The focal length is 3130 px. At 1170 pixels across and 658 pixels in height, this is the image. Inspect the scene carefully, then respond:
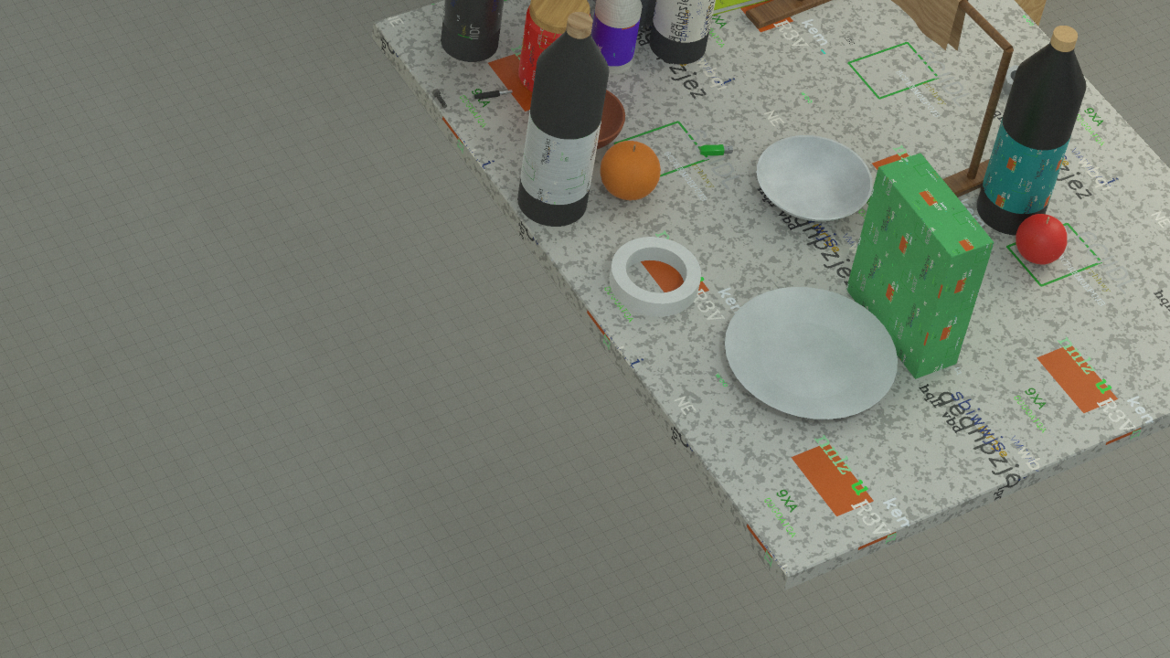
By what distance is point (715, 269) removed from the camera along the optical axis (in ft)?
12.764

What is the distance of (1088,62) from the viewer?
5462mm

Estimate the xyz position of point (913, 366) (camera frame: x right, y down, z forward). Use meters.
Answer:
(0.399, 0.046, 3.801)

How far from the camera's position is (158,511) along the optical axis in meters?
4.587

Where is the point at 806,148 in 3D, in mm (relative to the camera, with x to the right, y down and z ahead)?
(285, -232, 4023)

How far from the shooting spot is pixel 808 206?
156.53 inches

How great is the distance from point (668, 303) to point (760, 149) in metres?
0.328

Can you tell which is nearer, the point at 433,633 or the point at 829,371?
the point at 829,371

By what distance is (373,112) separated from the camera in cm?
518.0

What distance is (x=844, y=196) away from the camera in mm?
3993

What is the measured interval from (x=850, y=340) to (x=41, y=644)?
4.287 ft

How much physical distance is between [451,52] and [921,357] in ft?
2.514

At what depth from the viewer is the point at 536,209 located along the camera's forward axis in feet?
12.771

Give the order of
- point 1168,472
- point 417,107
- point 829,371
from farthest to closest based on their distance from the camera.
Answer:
1. point 417,107
2. point 1168,472
3. point 829,371

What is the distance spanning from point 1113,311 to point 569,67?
766 millimetres

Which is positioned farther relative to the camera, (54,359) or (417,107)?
(417,107)

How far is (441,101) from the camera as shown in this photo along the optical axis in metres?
4.021
